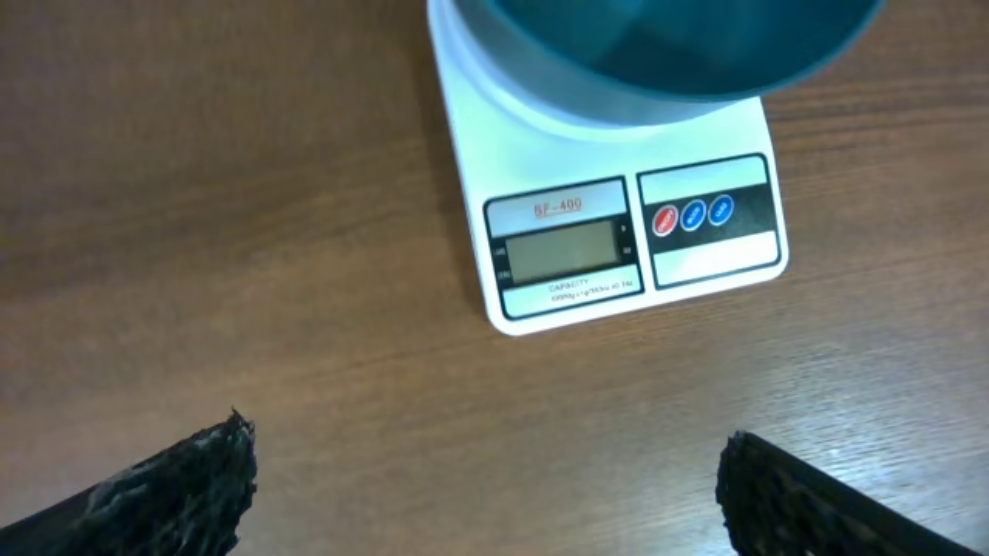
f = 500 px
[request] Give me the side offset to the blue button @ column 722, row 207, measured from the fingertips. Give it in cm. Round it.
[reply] 11 cm to the right.
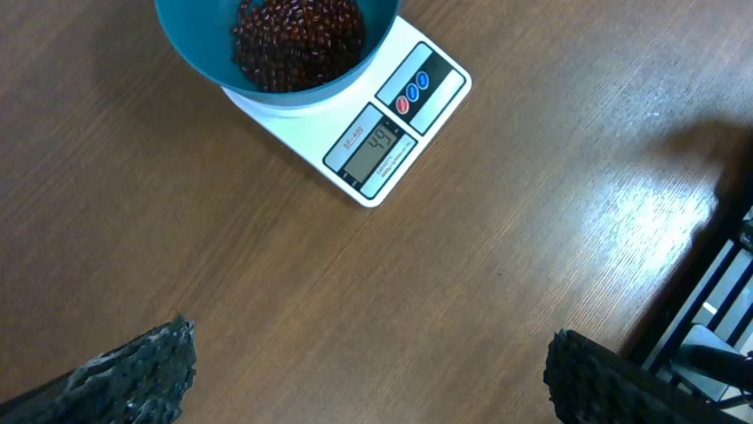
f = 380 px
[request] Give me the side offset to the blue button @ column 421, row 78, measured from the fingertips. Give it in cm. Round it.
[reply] 4 cm to the right.
